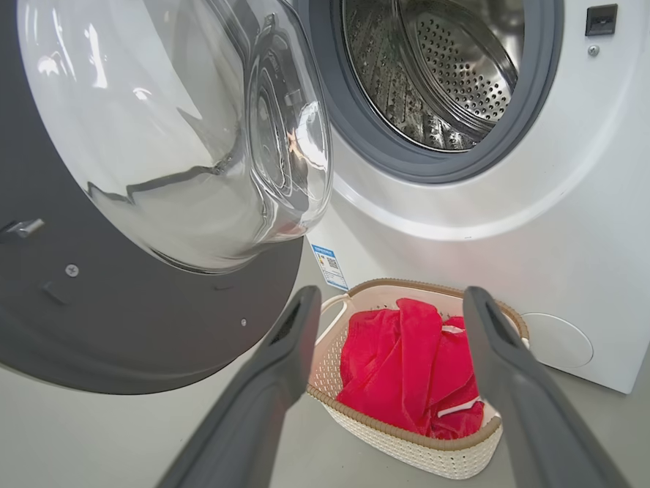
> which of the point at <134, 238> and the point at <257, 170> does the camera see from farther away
point at <257, 170>
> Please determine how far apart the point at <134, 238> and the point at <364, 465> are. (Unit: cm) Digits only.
43.4
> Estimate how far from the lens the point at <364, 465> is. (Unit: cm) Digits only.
49.2
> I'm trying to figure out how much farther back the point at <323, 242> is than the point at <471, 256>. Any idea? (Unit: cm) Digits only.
25.2
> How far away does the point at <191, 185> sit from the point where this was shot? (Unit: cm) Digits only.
28.0
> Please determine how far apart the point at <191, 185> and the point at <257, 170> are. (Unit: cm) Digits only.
5.9
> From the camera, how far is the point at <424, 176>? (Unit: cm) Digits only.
48.3
